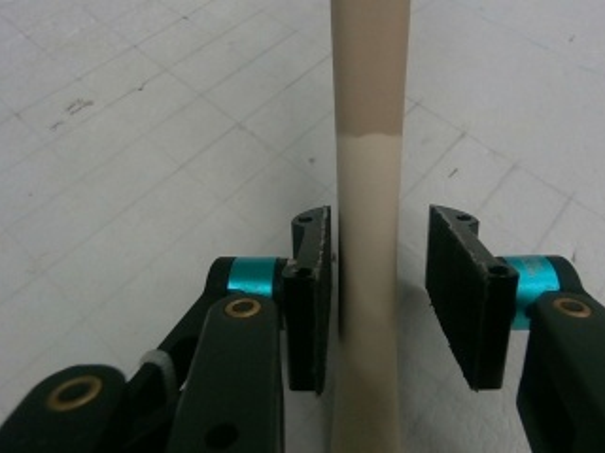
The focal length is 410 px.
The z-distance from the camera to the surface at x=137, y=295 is 4.4 inches.
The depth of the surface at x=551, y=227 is 4.5 inches.
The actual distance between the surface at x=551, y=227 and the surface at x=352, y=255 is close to 2.7 inches.
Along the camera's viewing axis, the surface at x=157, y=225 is 4.7 inches out.
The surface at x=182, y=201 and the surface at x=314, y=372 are 2.8 inches apart.
